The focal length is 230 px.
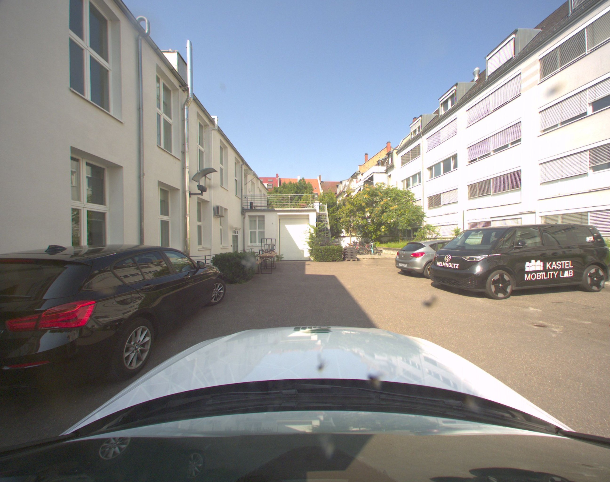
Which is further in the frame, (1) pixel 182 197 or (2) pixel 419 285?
(1) pixel 182 197

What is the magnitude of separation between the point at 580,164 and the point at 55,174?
20.6m

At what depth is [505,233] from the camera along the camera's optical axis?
596cm

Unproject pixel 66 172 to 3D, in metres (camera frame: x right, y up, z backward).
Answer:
(-5.08, 1.39, -4.77)

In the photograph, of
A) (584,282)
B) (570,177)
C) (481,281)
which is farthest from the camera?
(570,177)

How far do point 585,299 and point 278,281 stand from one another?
820cm

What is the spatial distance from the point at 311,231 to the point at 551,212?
47.7 ft

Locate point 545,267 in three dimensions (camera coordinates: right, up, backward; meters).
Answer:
(6.11, -0.70, -5.90)

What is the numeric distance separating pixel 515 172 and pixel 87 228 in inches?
851

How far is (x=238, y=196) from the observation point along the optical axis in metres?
17.4

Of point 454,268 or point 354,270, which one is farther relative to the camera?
point 354,270

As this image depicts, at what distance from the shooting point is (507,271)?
19.4 feet

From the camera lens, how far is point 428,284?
24.9ft

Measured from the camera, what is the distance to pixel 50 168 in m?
4.46

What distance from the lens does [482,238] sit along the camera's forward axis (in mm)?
6368

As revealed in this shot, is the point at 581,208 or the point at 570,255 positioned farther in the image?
the point at 581,208

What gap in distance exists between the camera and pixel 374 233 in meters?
25.7

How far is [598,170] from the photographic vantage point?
1143cm

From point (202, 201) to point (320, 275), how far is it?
7.21 m

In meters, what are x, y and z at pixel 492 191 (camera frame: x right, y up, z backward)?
(13.38, 3.44, -16.69)

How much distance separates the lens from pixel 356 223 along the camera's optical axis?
24.0 m

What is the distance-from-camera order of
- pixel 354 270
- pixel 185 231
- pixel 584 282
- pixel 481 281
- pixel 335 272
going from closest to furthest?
pixel 481 281
pixel 584 282
pixel 185 231
pixel 335 272
pixel 354 270

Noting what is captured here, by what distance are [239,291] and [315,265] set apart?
7.00m
